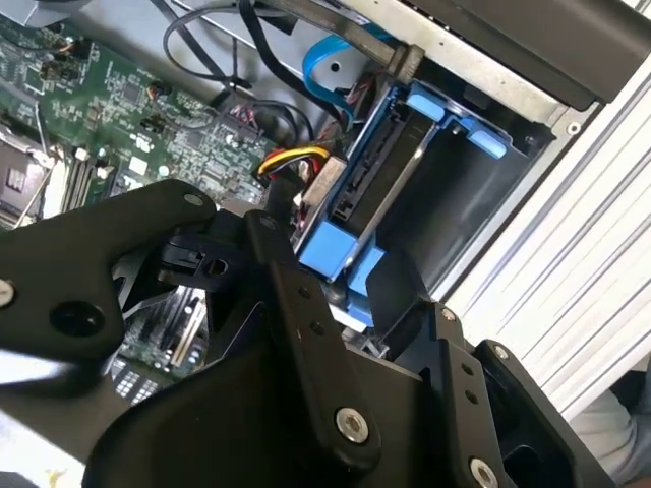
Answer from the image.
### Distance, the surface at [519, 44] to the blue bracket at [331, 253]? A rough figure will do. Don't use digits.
five inches

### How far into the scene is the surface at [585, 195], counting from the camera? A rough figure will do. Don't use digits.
thirteen inches

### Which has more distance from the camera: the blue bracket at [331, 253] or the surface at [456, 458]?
the blue bracket at [331, 253]

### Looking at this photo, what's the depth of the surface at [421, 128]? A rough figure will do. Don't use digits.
seven inches

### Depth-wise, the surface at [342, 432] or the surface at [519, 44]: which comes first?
the surface at [342, 432]

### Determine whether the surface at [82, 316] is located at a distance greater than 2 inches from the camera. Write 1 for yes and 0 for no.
1

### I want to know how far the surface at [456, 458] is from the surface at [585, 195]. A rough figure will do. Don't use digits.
thirteen inches

